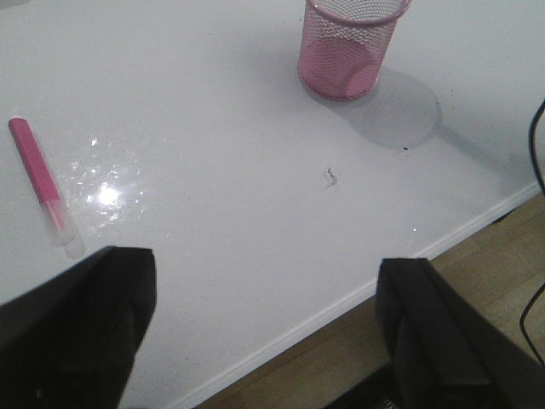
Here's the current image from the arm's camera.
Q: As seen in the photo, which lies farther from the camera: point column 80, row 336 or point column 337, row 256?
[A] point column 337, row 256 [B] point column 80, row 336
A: [A]
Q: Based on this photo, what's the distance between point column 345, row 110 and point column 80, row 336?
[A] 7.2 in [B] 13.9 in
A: [B]
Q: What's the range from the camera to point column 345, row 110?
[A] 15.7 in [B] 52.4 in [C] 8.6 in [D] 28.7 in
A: [A]
